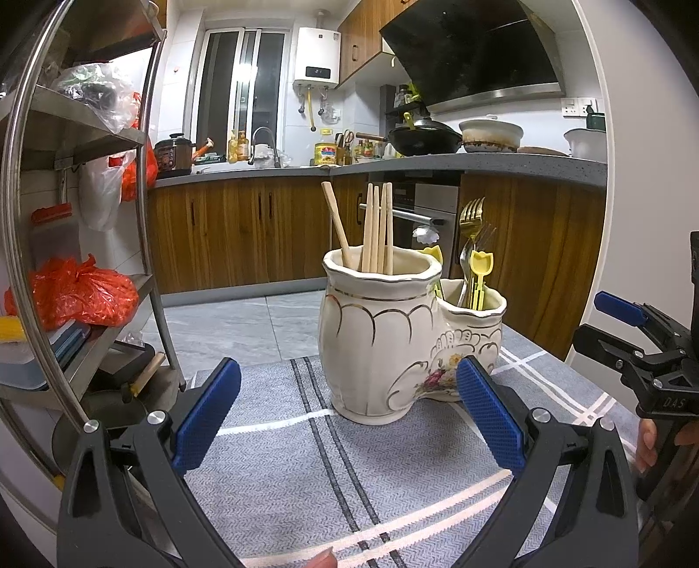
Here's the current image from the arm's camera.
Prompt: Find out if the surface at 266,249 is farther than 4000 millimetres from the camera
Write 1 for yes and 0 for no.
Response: 0

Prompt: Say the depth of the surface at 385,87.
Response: Estimated at 162.3 centimetres.

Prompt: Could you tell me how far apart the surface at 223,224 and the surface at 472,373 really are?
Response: My estimate is 157.2 centimetres.

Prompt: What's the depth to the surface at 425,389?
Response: Around 20.8 centimetres.

